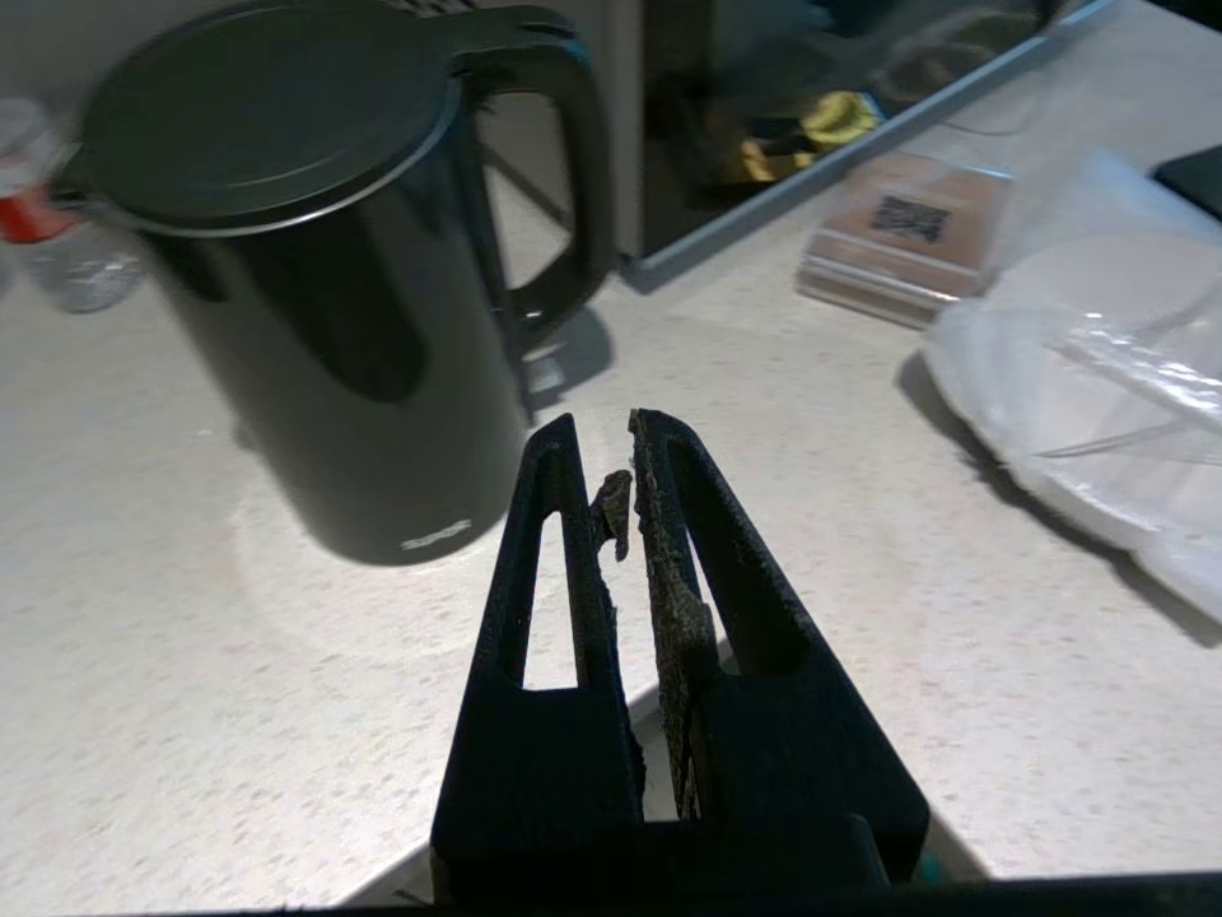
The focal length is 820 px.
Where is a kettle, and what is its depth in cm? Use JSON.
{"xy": [279, 157], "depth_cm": 24.2}
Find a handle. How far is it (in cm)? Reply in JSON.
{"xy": [517, 46], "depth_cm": 26.8}
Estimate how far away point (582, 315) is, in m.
0.501
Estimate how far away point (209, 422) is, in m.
0.472
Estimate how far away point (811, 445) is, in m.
0.439
